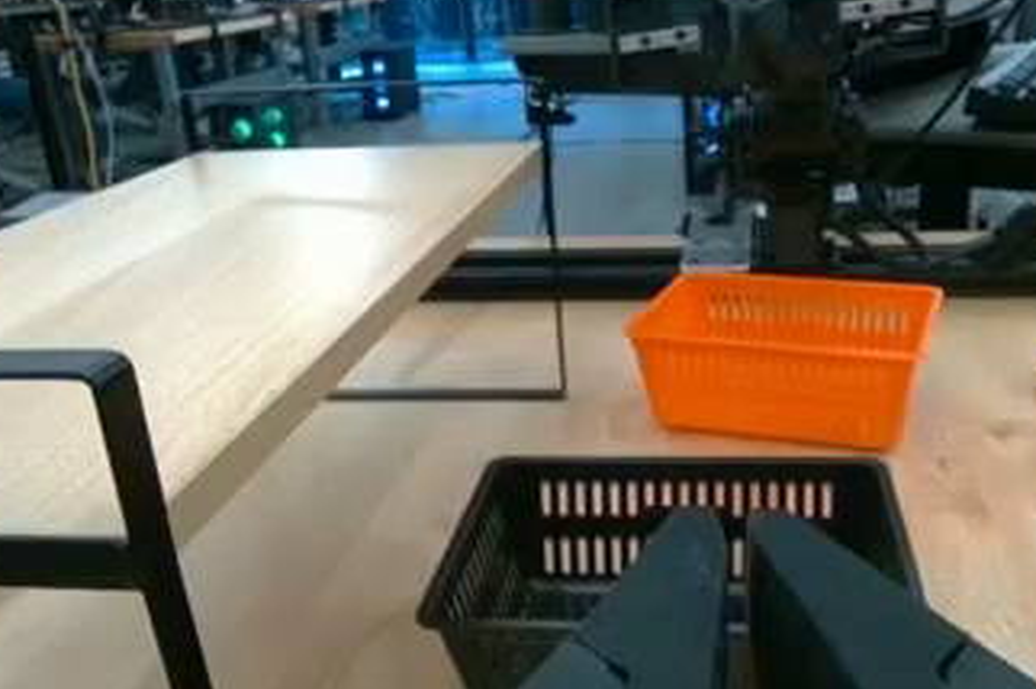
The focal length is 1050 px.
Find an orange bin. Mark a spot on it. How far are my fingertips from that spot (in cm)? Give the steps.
Where the fingertips would meet: pixel (725, 544), depth ~ 11.0 cm
Orange bin: pixel (783, 355), depth ~ 53.0 cm
Ahead = object depth - fingertip depth = 53.0 - 11.0 = 42.0 cm
Right of the fingertips ~ 6.8 cm
Down from the fingertips ~ -2.2 cm
Total distance = sqrt(ahead**2 + right**2 + down**2) = sqrt(42.0**2 + 6.8**2 + (-2.2)**2) = 42.6 cm
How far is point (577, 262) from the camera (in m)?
0.830
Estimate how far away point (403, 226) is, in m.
0.407
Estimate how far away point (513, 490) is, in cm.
41.8
